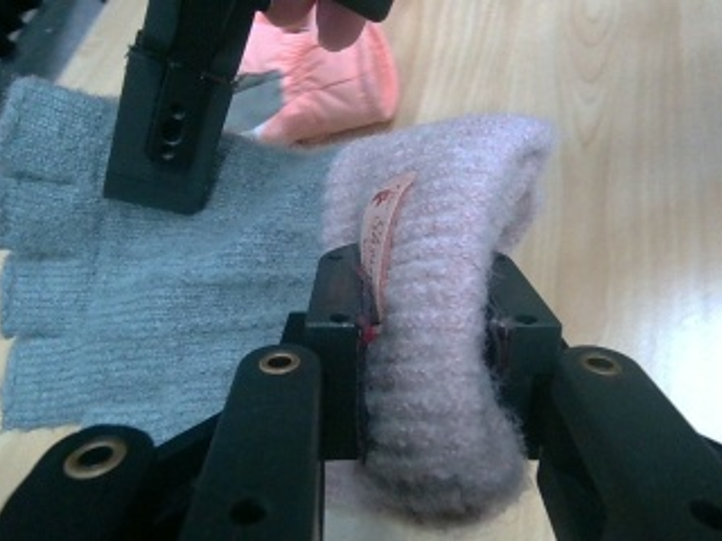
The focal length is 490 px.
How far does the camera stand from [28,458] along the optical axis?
0.283 metres

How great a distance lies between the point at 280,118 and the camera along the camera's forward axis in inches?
11.95

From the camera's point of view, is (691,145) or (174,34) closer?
(174,34)

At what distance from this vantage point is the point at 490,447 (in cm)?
7.8

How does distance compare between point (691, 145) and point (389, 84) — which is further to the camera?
point (389, 84)

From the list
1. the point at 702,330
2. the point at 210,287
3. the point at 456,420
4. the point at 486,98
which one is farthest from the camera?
the point at 486,98

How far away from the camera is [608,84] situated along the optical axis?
27.6 centimetres

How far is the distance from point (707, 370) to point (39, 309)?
241 millimetres

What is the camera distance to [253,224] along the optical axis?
12.7 cm

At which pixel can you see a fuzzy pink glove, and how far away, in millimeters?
(445, 280), 86 millimeters

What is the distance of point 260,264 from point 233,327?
1.7cm

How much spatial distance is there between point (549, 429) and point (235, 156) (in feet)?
0.367

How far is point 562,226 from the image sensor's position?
24.6 cm

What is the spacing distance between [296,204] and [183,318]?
41mm

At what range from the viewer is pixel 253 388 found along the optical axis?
0.066 m

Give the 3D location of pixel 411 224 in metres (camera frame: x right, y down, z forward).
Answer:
(0.010, -0.009, 0.094)

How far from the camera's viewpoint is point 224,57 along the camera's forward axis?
88 mm

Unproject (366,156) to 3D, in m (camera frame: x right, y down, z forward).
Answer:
(0.001, -0.027, 0.115)
